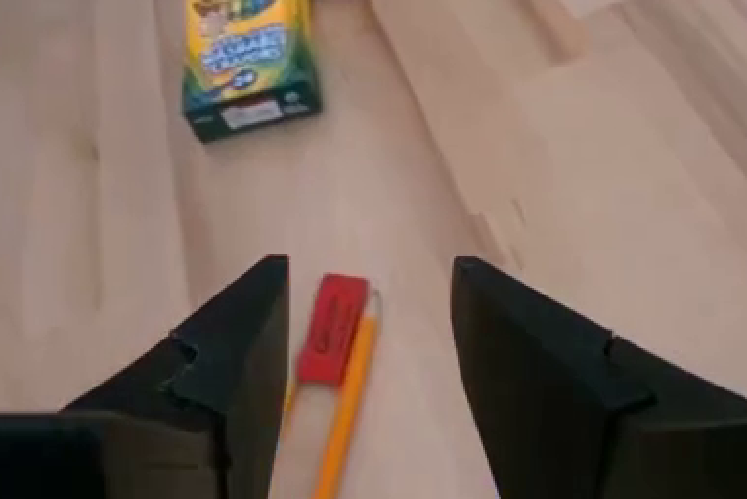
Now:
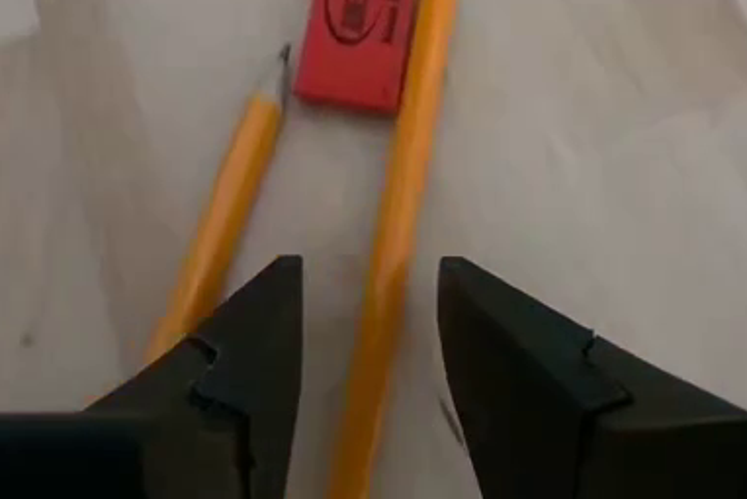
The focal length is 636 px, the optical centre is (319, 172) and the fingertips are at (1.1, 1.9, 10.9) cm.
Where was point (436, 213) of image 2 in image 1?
[359, 433]
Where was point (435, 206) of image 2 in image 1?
[358, 430]
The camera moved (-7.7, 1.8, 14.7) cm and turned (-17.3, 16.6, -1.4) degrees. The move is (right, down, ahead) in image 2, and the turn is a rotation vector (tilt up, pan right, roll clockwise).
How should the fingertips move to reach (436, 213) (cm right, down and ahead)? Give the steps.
Same point in image 1: (359, 433)
Lens distortion: small
With the camera's turn undone = (359, 433) rotated by (17.3, -16.6, 1.4) degrees = (171, 229)
Shift in x = 171 − 436 = -265 px
Pixels from centre = 171 − 319 = -148 px
Depth = (focal length × move right − pixels from centre × move ahead) / shift = (636 × (-7.7) − (-148) × 14.7) / (-265) = (-4897.2 − (-2175.6)) / (-265) = -2721.6 / (-265) = 10.3 cm
Right of the camera = (x − centre x) × depth / focal length = (436 − 319) × 10.3 / 636 = 1.9 cm
Down from the camera = (y − centre y) × depth / focal length = (213 − 172) × 10.3 / 636 = 0.7 cm
From the fingertips = (right, down, depth) − fingertips = (1.9, 0.7, 10.3) − (1.1, 1.9, 10.9) = (0.8, -1.2, -0.6) cm
Between the fingers? maybe
